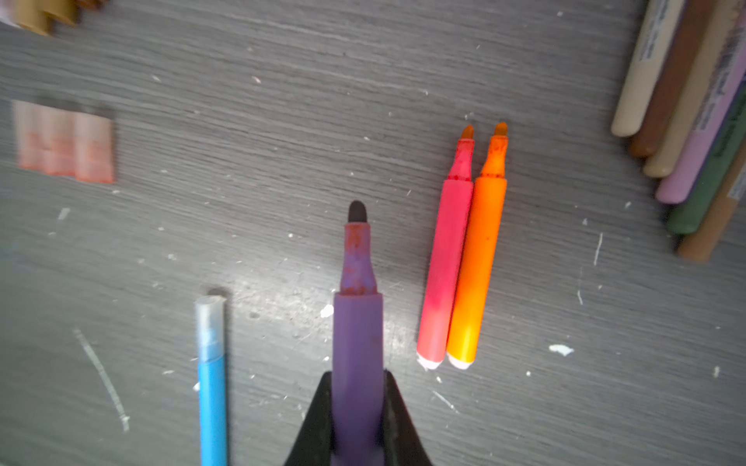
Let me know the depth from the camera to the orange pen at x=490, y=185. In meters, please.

About 0.127 m.

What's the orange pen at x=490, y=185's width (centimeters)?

Roughly 1.5 cm.

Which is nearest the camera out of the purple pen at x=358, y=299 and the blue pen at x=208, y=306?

Should be the purple pen.

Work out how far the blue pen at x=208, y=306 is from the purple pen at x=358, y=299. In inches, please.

It comes to 5.1 in.

